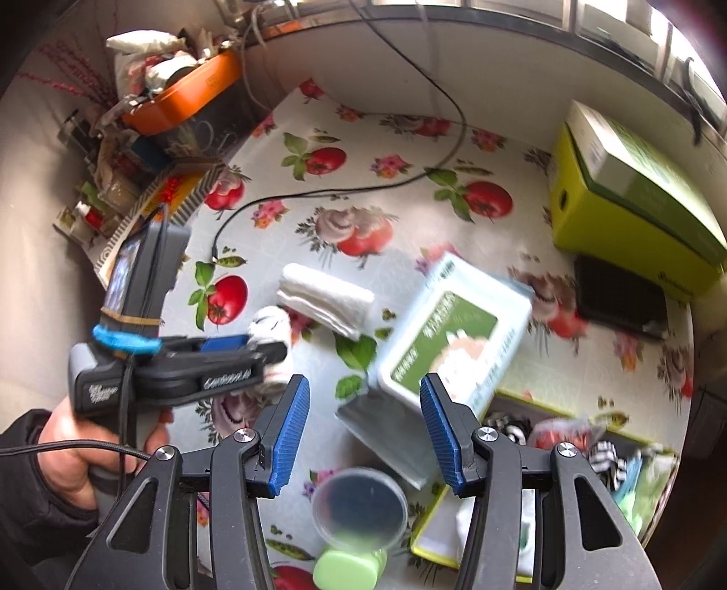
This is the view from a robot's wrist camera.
pixel (295, 400) camera range:
10.0 cm
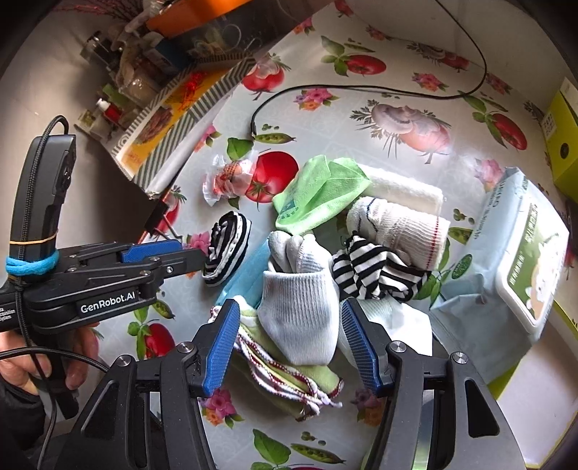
pixel (267, 167) camera range:
24.4 cm
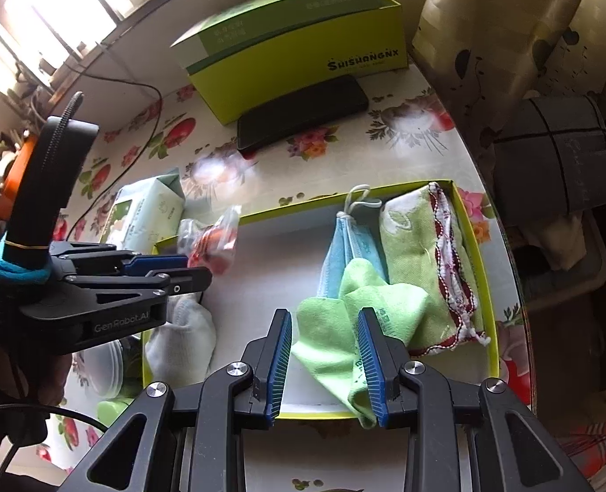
pixel (346, 366) camera range:
15.7 cm
